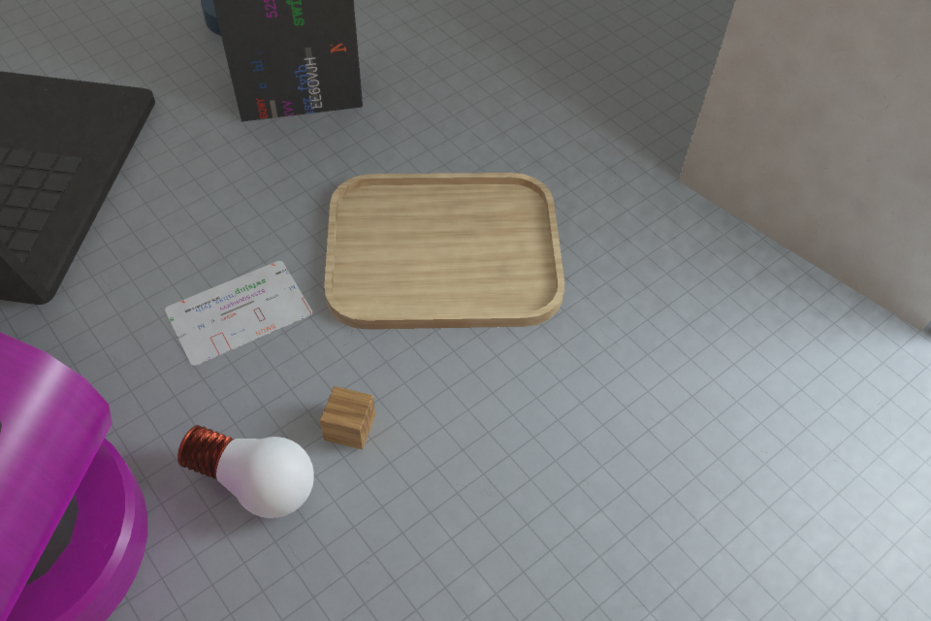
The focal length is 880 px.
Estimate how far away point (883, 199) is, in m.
0.558
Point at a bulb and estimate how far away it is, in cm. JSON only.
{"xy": [251, 469], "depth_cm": 47.9}
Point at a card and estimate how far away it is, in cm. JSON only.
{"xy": [237, 312], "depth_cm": 59.1}
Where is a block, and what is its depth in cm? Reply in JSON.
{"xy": [347, 417], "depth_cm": 51.9}
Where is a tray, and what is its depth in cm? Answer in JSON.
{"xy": [443, 251], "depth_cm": 62.5}
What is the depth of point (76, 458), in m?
0.426
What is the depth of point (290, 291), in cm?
60.3
